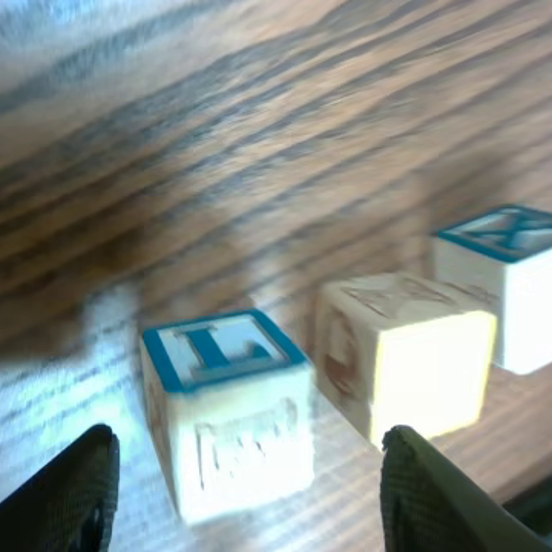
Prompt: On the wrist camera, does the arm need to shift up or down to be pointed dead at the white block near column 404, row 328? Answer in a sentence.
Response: For the fingers to point right at the white block near column 404, row 328, the wrist-cam view says move up.

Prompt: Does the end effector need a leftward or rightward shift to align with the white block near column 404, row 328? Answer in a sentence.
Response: To center on the white block near column 404, row 328, the arm must translate right.

